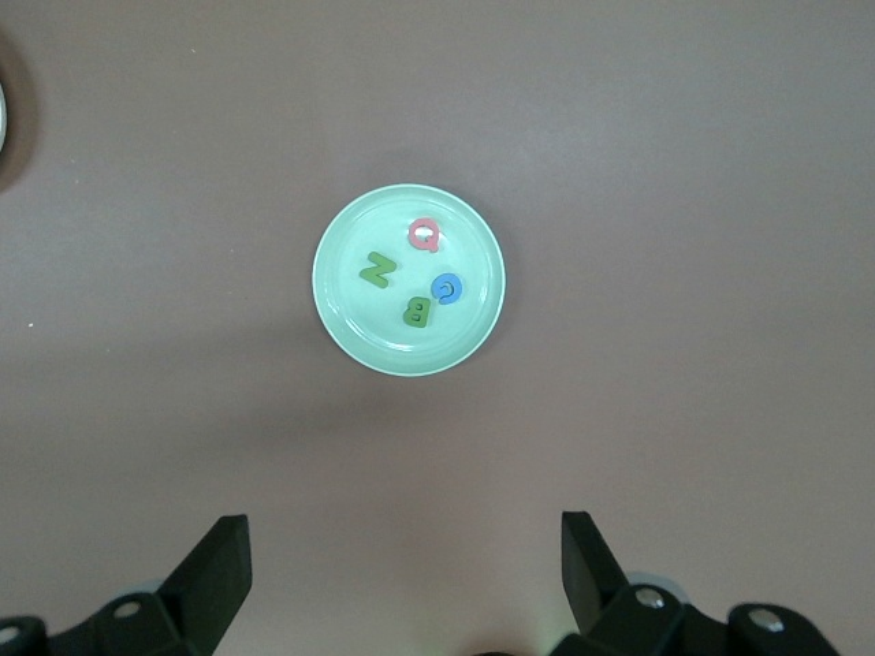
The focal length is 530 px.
Distance from the fingertips to the mint green plate at 408,267: forty-two centimetres.
